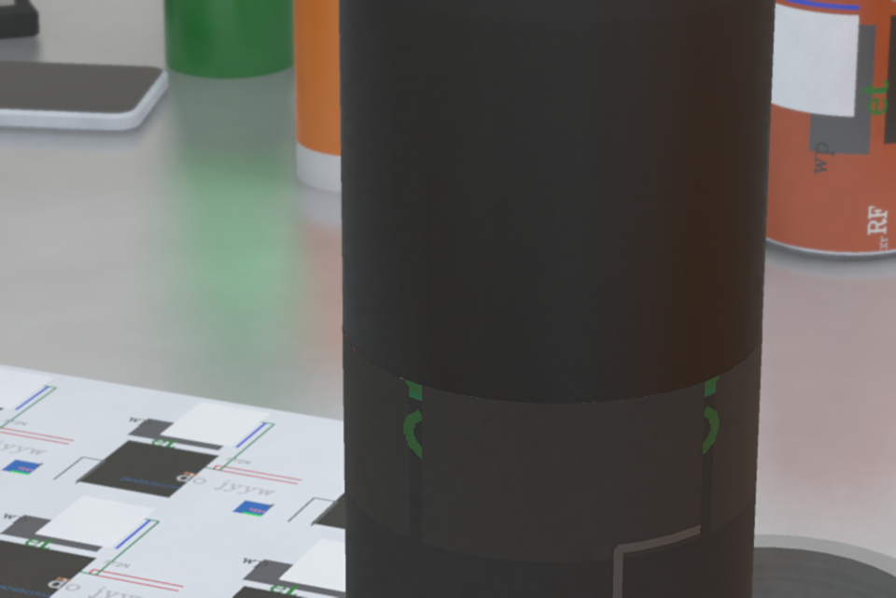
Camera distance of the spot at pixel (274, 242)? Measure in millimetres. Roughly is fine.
The depth is 1140mm.
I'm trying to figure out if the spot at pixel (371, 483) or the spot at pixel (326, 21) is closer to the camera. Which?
The spot at pixel (371, 483) is closer.
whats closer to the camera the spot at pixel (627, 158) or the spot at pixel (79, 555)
Looks like the spot at pixel (627, 158).
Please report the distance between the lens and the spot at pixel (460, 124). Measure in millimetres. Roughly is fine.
Its depth is about 578mm.
